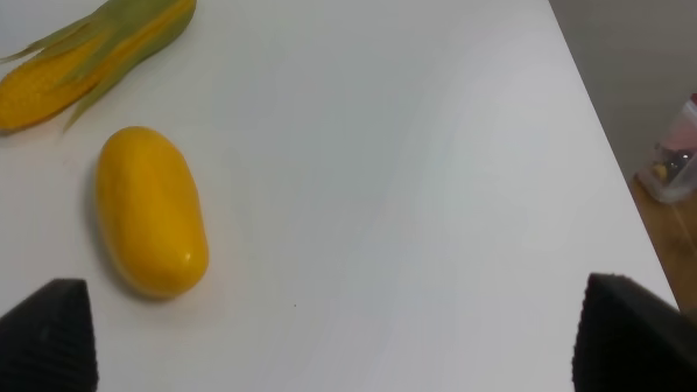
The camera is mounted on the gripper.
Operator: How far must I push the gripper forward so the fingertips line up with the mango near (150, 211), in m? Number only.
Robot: 0.242
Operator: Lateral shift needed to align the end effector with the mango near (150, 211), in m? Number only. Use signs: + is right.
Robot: -0.096
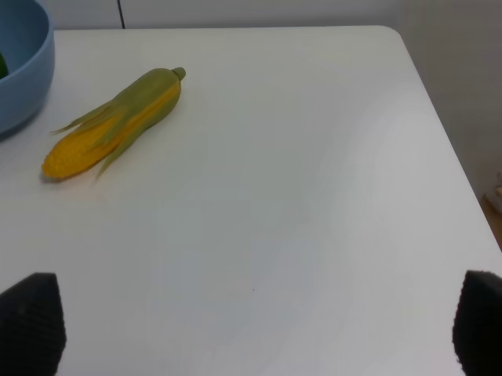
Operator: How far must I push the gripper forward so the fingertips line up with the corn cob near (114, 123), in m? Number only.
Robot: 0.360
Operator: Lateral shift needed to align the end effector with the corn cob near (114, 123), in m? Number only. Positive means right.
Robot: -0.137
